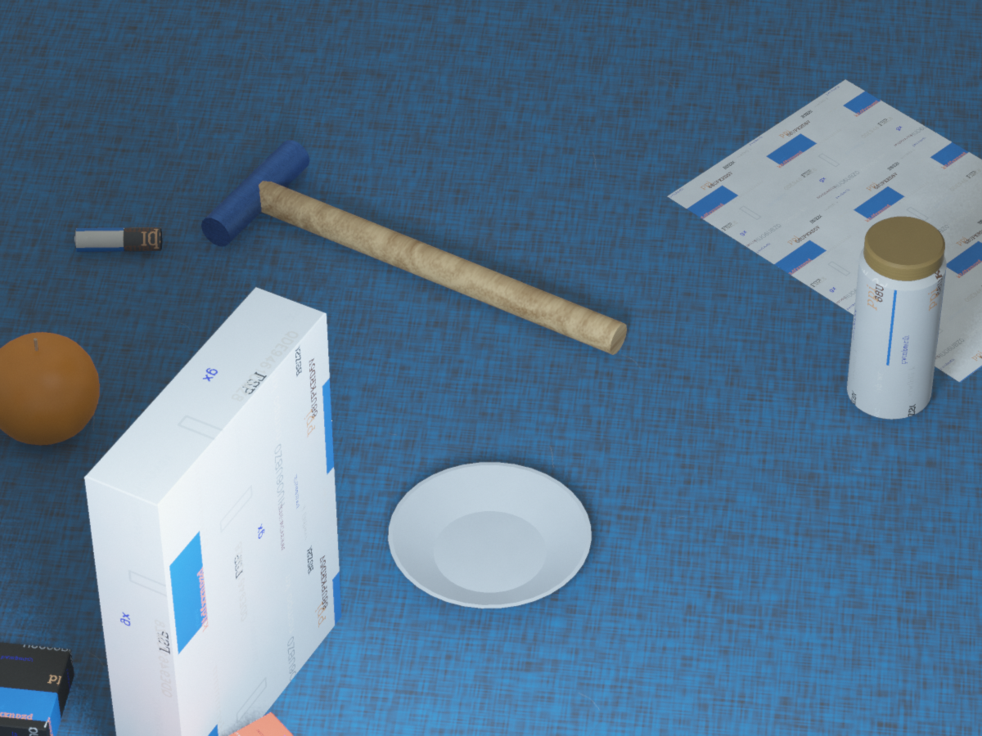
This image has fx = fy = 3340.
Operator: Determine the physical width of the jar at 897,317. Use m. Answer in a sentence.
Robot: For the jar at 897,317, the width is 0.06 m.
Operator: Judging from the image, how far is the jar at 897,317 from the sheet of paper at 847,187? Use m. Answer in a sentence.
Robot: The vector from the jar at 897,317 to the sheet of paper at 847,187 has a length of 0.29 m.
